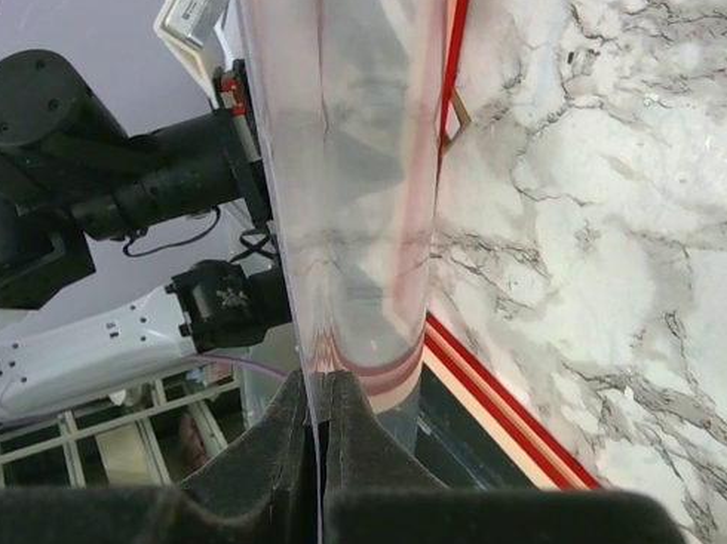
Find the depth of the spot at 6,424. A rough figure will do.
Measured from the camera, the spot at 6,424 is 521 mm away.
Quick one: depth of the spot at 249,314? A rough figure will do.
The photo places the spot at 249,314 at a depth of 582 mm.
Estimate the camera's range to the spot at 190,389. A rough figure will do.
From the lens, the spot at 190,389 is about 2796 mm away.
What's the spatial distance between the spot at 190,389 and the spot at 152,147? A rough figure will do.
Between the spot at 190,389 and the spot at 152,147, the distance is 2627 mm.
